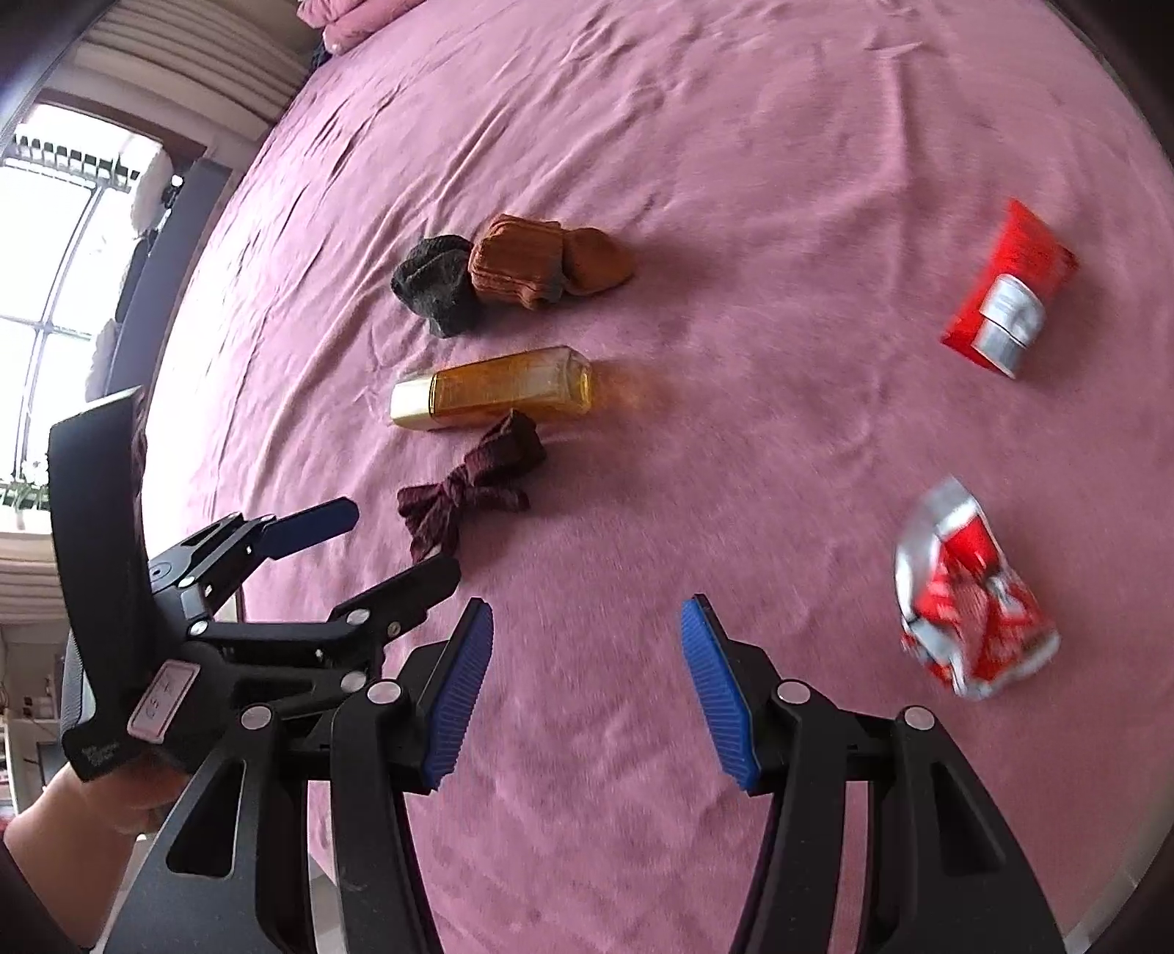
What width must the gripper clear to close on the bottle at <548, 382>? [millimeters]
32mm.

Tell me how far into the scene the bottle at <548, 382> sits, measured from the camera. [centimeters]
20.1cm.

